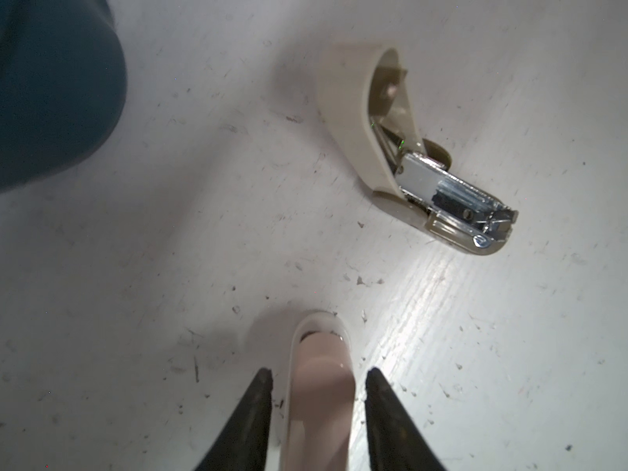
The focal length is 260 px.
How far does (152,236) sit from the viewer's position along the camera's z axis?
12.8 cm

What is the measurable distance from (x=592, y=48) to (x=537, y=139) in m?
0.053

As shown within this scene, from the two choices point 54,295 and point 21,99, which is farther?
point 54,295

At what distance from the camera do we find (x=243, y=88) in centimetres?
12.9

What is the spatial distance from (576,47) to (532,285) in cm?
11.4

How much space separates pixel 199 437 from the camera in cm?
12.7

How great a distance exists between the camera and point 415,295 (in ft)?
0.420

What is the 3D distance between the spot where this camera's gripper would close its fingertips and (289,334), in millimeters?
35

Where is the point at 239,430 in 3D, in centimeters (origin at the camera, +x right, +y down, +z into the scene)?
(-1.9, 4.6, 6.8)

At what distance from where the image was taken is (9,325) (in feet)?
0.416

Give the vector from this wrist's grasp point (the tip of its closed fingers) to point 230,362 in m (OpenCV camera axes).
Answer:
(-0.040, 0.007, 0.032)

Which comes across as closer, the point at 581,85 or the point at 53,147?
the point at 53,147

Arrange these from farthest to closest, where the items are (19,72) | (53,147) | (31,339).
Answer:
1. (31,339)
2. (53,147)
3. (19,72)

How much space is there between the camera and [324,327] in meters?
0.128

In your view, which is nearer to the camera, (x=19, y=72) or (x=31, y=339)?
(x=19, y=72)

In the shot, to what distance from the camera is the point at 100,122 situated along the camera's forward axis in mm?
114

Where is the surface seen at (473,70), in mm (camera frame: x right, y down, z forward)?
(80, -77, 129)

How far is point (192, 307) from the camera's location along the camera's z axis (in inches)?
5.02

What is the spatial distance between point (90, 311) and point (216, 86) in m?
0.116

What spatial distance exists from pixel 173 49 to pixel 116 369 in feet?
0.477

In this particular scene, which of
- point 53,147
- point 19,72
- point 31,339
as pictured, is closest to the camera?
point 19,72

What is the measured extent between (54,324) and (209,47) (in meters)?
0.143

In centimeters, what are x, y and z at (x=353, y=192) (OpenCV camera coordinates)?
(1.9, -2.0, 12.8)

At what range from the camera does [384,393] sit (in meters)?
0.080

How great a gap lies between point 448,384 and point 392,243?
0.224ft

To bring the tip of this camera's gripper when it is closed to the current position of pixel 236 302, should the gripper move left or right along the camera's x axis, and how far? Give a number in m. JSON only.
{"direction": "left", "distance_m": 0.038}

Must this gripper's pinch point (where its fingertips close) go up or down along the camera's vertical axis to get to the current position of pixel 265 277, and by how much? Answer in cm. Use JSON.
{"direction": "up", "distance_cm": 3.0}
